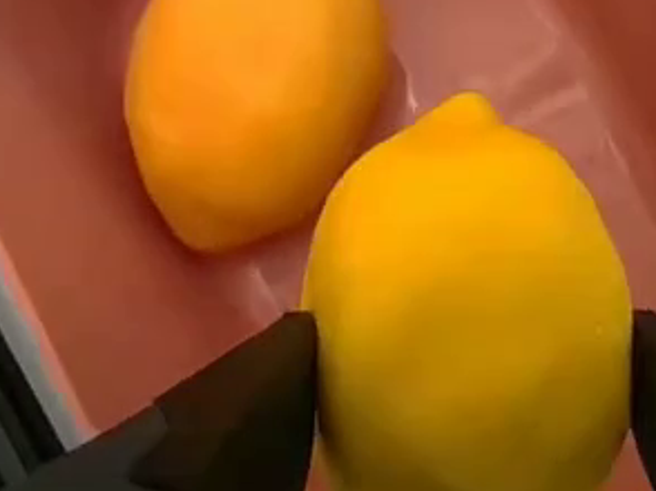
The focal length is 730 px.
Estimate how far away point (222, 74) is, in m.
0.151
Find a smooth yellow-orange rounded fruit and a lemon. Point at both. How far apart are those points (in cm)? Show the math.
Smooth yellow-orange rounded fruit: pixel (259, 36), depth ≈ 15.2 cm
Lemon: pixel (465, 282), depth ≈ 9.1 cm
Difference in the image plane ≈ 6.1 cm
Depth difference = 15.2 - 9.1 = 6.1 cm
Straight-line distance = √(difference in the image plane² + depth difference²) = √(6.1² + 6.1²) = 8.6 cm
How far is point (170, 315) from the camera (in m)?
0.163
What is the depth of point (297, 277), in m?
0.198
